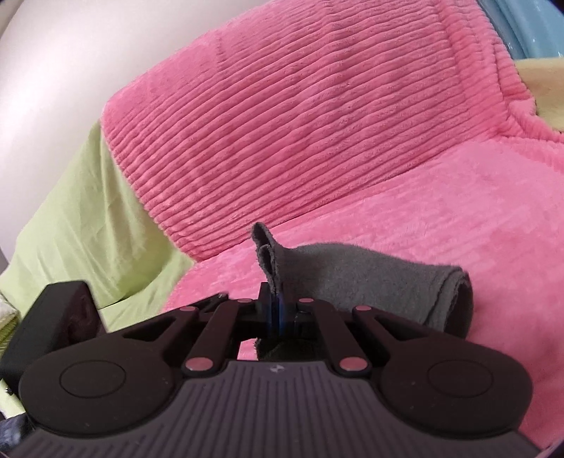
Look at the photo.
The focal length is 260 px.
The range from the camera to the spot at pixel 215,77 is 370 mm.
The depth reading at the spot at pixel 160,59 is 526 mm.
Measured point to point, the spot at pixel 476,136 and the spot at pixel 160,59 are 738 mm apart.
